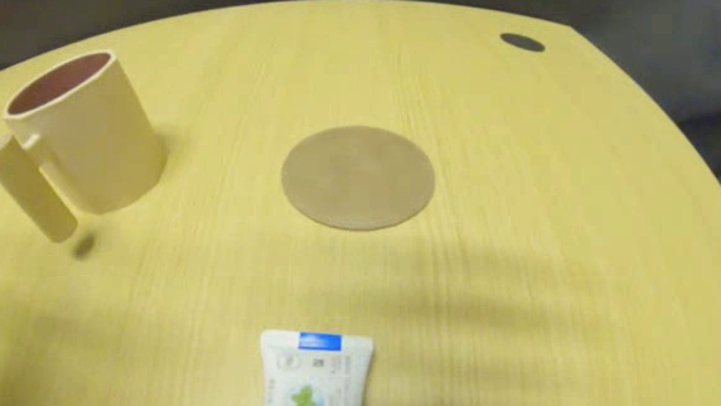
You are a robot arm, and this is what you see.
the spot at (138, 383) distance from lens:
146 millimetres
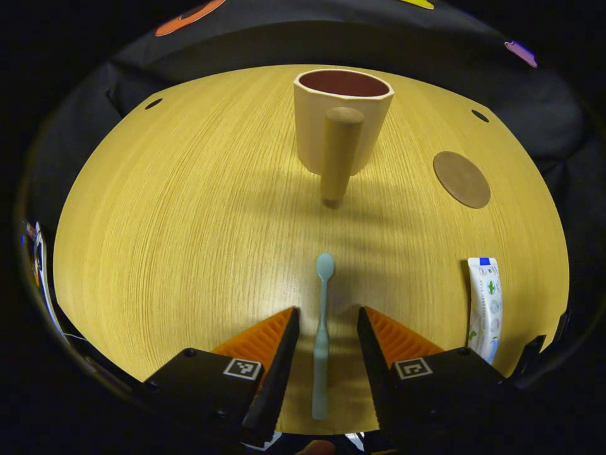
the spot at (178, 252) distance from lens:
178 millimetres
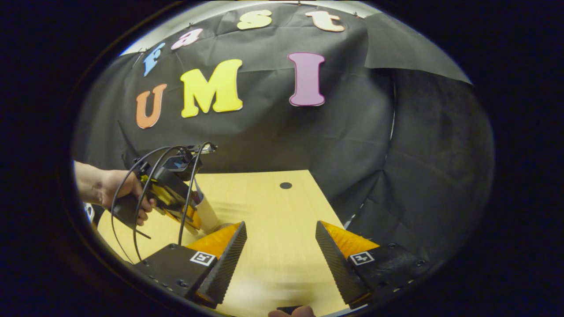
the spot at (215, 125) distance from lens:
579 millimetres
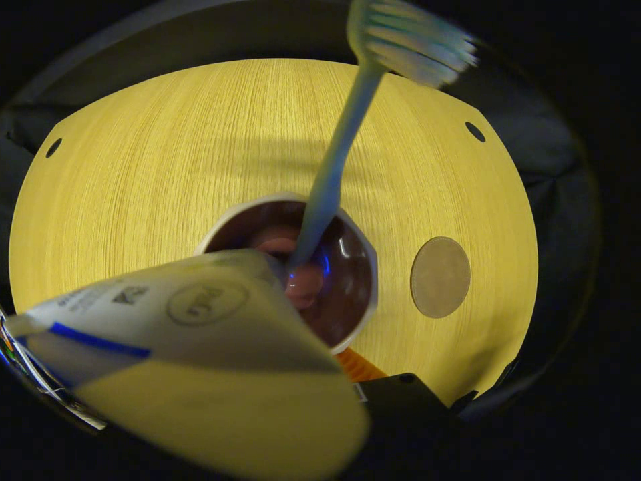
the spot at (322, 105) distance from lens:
320 millimetres
